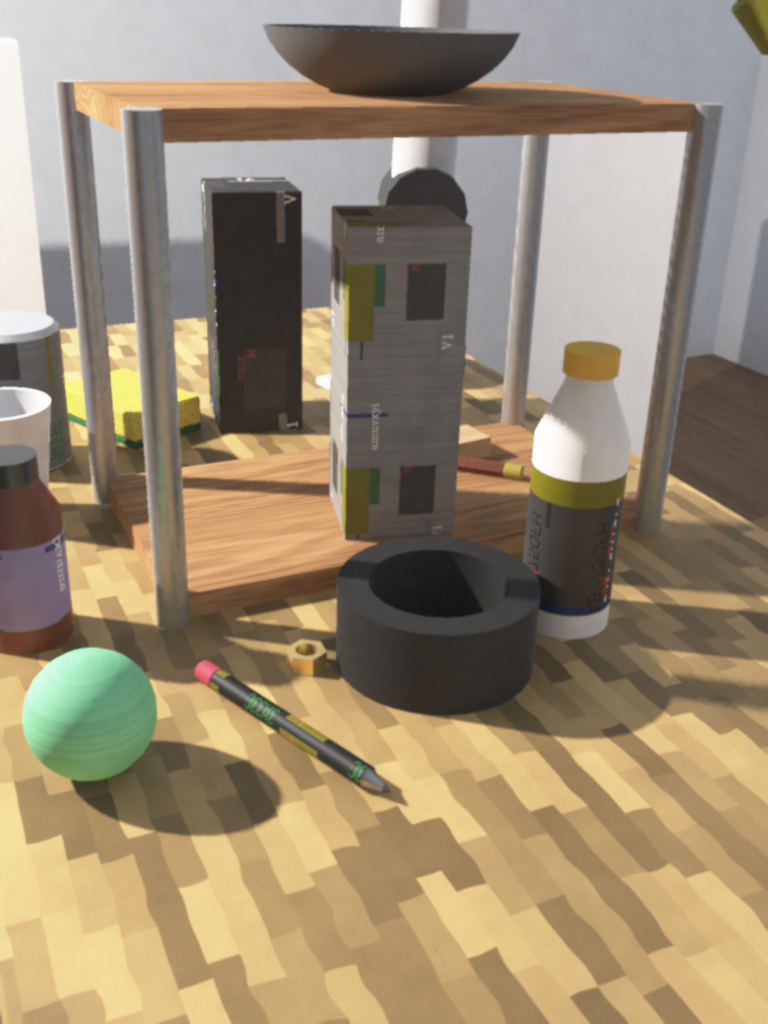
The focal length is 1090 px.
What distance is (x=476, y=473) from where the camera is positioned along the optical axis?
0.807 meters

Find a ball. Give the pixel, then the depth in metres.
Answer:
(90,714), 0.471 metres

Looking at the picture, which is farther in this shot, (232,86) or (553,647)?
(232,86)

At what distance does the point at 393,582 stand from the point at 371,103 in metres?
0.261

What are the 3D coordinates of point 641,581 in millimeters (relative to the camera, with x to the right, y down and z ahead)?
(164, 44, 694)

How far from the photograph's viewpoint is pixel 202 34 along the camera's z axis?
3.025 m

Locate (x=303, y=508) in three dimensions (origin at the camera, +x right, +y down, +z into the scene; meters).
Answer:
(-0.055, -0.002, 0.742)

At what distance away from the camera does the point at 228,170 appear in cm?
320.6

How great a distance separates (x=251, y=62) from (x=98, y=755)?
2994 millimetres

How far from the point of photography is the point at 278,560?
672 millimetres

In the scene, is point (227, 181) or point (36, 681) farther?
point (227, 181)

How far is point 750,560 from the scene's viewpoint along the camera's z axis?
2.379ft

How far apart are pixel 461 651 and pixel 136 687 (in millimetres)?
159

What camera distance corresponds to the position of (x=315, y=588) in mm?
667

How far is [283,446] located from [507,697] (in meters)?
0.381

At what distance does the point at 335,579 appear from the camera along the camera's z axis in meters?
0.671

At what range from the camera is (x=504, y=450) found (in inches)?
33.46

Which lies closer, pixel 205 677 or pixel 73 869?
pixel 73 869
